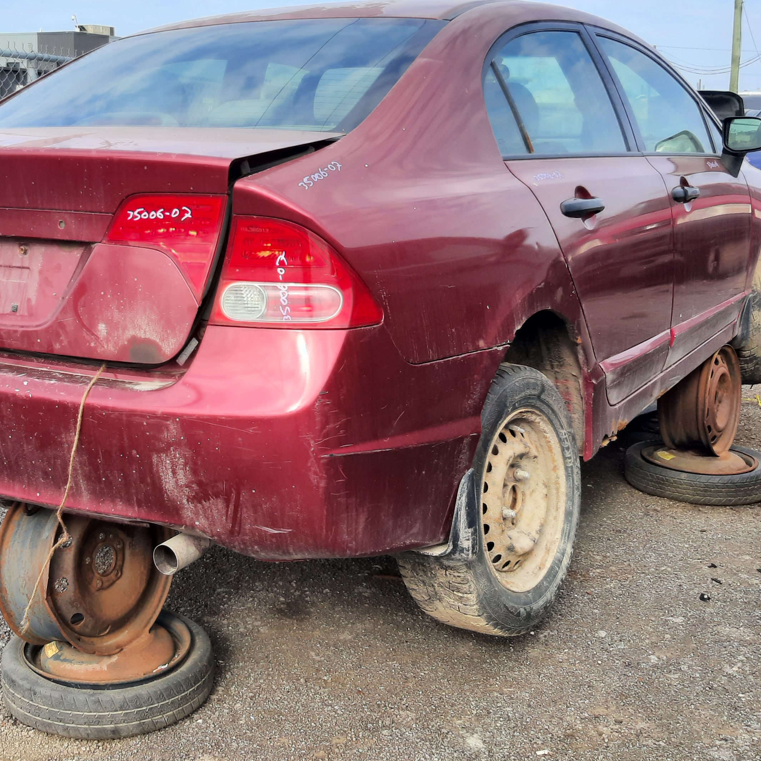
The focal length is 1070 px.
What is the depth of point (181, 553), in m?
2.021
